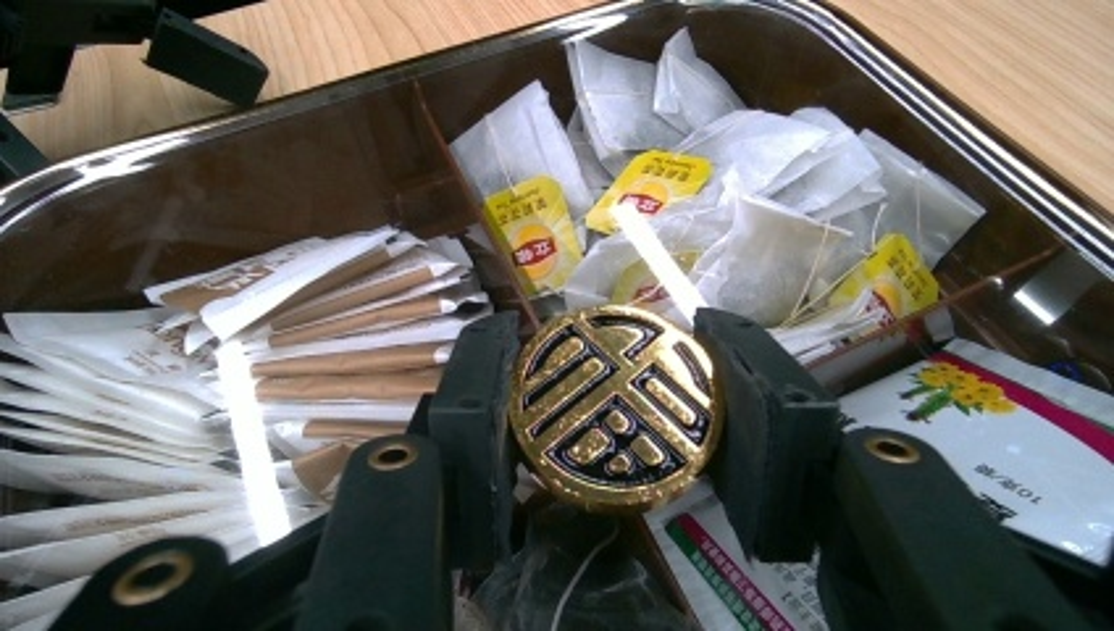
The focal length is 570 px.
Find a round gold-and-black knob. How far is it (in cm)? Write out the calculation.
Location: (613, 406)
Edges: (617, 306), (617, 506)
Size in pixels = 506 − 306 = 200 px
Real size ≈ 3.1 cm
Distance = focal length × real size / size in pixels = 570 × 3.1 / 200 = 8.8 cm
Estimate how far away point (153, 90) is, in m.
0.258
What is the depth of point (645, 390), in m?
0.087
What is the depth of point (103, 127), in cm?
24.6
